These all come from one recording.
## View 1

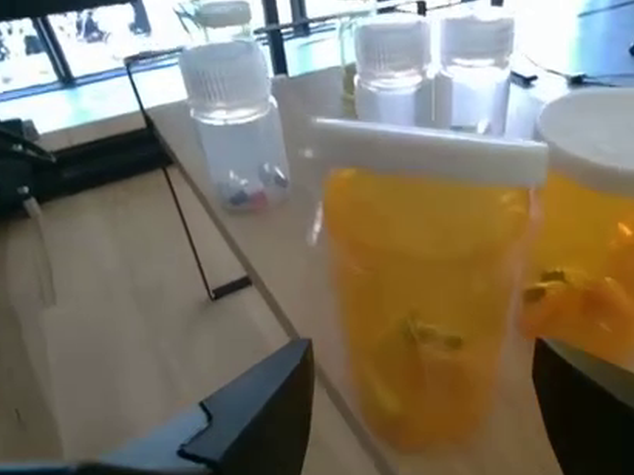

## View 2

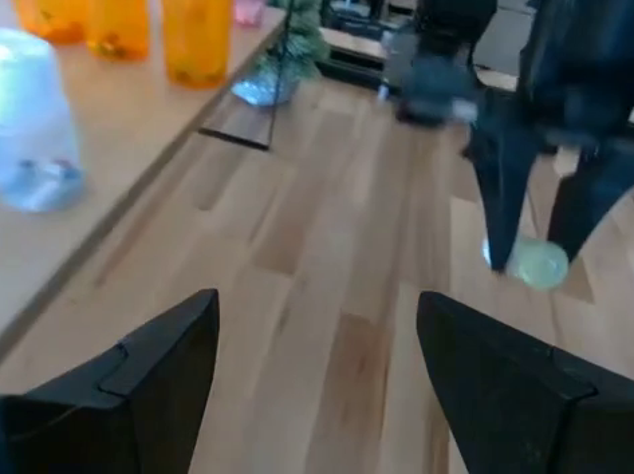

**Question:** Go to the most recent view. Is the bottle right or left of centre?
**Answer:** Left.

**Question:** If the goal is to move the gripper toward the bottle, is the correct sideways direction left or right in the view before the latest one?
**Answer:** Right.

